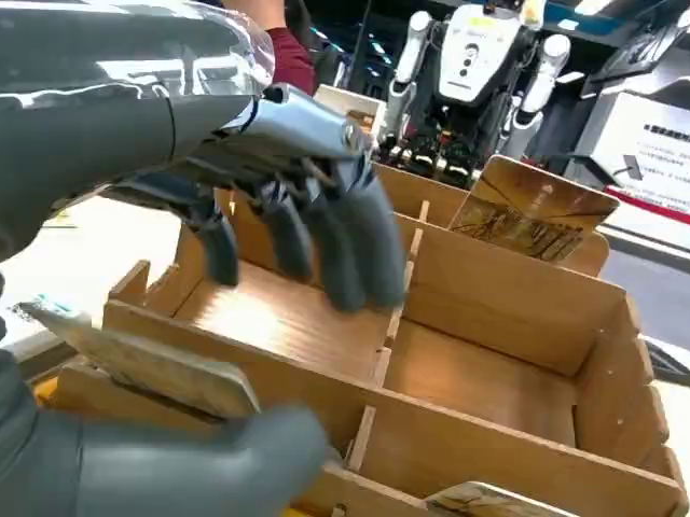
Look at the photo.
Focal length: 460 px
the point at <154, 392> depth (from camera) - 5.2 inches
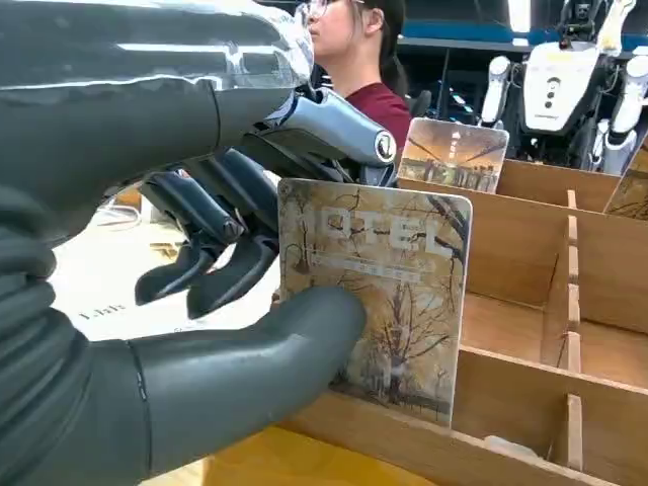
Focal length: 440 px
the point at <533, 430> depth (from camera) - 4.8 inches
